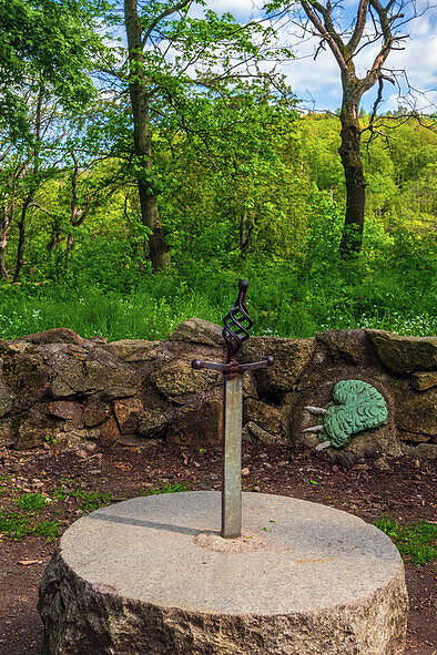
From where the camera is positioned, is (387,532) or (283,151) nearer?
(387,532)

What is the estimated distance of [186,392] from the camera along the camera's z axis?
5673 mm

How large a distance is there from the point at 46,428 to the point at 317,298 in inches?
116

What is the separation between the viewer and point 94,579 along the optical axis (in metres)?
2.11

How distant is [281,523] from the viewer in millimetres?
2713

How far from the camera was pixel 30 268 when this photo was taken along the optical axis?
13717 mm

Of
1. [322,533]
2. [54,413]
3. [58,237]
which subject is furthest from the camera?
[58,237]

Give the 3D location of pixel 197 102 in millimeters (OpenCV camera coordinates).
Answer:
(-315, -3505, 10347)

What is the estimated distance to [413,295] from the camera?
6920 mm

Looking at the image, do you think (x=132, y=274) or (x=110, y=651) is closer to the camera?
(x=110, y=651)

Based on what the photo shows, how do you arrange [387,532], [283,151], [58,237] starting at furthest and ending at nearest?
1. [283,151]
2. [58,237]
3. [387,532]

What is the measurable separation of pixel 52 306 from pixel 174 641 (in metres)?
5.13

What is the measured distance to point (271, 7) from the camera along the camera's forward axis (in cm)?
1088

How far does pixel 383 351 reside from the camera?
5561 mm

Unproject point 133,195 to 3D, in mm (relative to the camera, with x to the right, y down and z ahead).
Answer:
(-1660, -2595, 13121)

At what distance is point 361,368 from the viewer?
5685mm

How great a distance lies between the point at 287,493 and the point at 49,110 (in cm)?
1003

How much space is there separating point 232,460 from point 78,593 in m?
0.69

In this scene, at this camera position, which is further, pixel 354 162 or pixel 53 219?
pixel 53 219

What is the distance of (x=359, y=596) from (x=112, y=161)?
10624 mm

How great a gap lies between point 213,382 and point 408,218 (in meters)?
26.7

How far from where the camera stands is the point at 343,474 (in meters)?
5.19

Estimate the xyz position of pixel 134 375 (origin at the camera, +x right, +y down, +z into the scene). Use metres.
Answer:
(-0.71, 0.41, 5.75)
